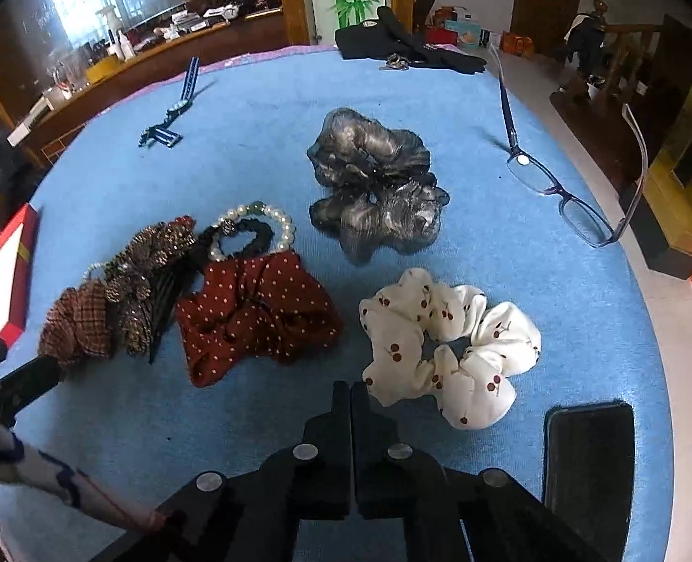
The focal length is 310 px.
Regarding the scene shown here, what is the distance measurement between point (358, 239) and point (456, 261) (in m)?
0.073

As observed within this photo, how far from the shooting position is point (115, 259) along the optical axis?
7.02 inches

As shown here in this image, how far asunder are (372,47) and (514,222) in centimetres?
41.8

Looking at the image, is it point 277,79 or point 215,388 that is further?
point 277,79

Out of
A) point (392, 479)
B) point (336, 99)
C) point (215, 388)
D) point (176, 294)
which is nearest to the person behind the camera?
point (392, 479)

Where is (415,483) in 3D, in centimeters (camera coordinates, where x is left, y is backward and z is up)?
(-1.8, -6.2, -4.9)

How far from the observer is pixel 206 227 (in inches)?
9.39

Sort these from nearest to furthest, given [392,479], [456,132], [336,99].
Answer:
[392,479], [456,132], [336,99]

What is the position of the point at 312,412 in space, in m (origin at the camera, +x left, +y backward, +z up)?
(0.019, -0.157, -0.072)

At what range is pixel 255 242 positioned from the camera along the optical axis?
210mm

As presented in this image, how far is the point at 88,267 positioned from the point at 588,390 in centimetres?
44.3

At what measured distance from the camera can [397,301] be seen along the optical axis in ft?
0.494

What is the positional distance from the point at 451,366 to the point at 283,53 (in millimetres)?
627

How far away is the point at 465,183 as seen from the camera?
0.796ft

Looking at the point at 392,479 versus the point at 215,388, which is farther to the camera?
the point at 215,388

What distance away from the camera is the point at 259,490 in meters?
0.059

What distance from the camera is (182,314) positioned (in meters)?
0.164

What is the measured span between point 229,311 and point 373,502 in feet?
0.421

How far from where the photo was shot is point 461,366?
0.133 metres

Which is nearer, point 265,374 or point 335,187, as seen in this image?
point 265,374

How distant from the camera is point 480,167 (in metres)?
0.254

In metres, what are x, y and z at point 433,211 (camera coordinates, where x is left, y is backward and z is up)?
(-0.058, -0.195, 0.047)

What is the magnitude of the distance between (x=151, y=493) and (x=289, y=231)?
0.209 m
